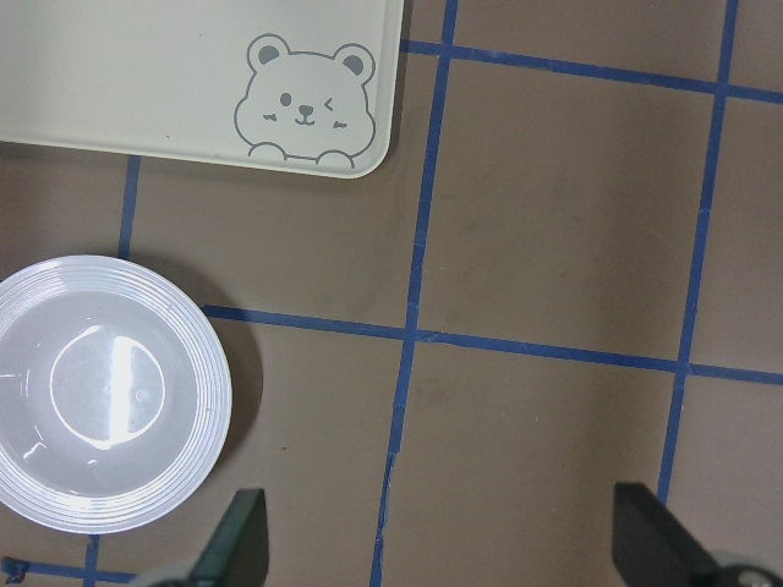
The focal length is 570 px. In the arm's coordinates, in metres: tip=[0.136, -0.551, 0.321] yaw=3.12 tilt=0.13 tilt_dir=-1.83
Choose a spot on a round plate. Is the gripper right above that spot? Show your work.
Round plate: pixel (115, 382)
Spot straight below the gripper: (398, 366)
Offset right in the image ≈ -0.237 m
Offset up in the image ≈ -0.008 m
Image right, in the arm's axes = (cos(yaw), sin(yaw)) = (cos(3.12), sin(3.12)) = (-1.000, 0.022)
Image up, in the arm's axes = (-sin(yaw), cos(yaw)) = (-0.022, -1.000)
Move = offset right × image right + offset up × image up = -0.237 × (-1.000, 0.022) + (-0.008) × (-0.022, -1.000) = (0.237, 0.003) m
Goal = tip + move = (0.136, -0.551) + (0.237, 0.003) = (0.373, -0.548) m
Length of the move = √(0.237² + 0.003²) = 0.237 m
Lined up (within 0.02 m)? 0.237 ≥ 0.02, so no
